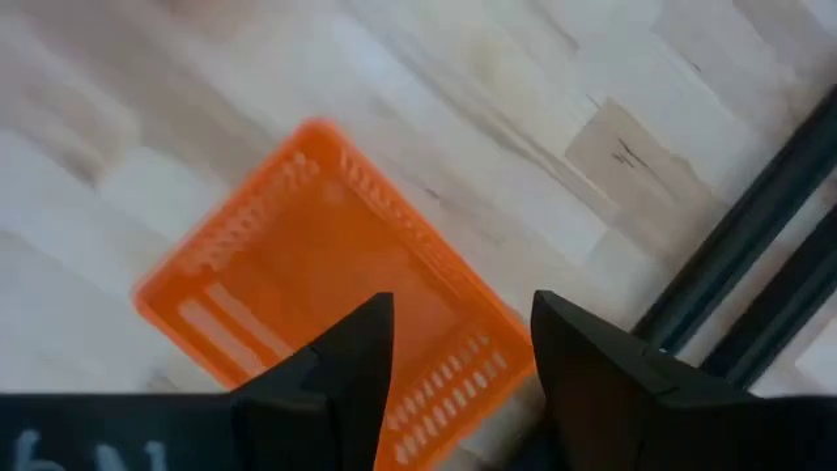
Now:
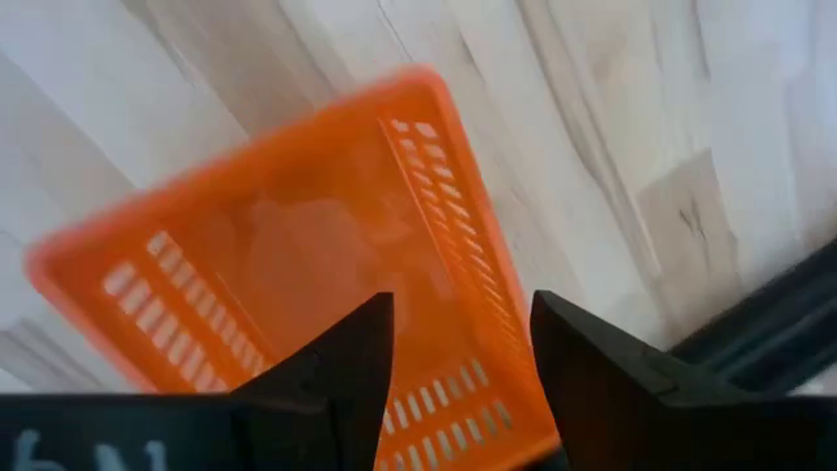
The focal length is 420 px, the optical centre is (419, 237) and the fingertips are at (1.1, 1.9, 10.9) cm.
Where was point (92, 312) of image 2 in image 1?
[183, 334]
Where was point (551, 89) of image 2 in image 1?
[450, 102]
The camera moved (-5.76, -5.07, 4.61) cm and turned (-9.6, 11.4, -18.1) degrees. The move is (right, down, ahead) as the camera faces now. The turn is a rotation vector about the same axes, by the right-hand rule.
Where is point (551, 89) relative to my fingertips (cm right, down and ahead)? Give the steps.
In image 1: (450, 102)
Lens distortion: small
Without the rotation = (450, 102) rotated by (9.6, -11.4, 18.1) degrees = (421, 25)
Disparity in x = 421 - 551 = -130 px
Pixels from centre = 421 - 419 = 2 px
Depth = (focal length × move right - pixels from centre × move ahead) / disparity = (420 × (-5.76) - 2 × 4.61) / (-130) = (-2419.2 - 9.22) / (-130) = -2428.42 / (-130) = 18.7 cm
Right of the camera = (x - centre x) × depth / focal length = (551 - 419) × 18.7 / 420 = 5.9 cm
Down from the camera = (y - centre y) × depth / focal length = (89 - 237) × 18.7 / 420 = -6.6 cm
Offset = (right, down, depth) - fingertips = (5.9, -6.6, 18.7) - (1.1, 1.9, 10.9) = (4.8, -8.5, 7.8) cm
If I closed now, would that point be between the fingertips? no
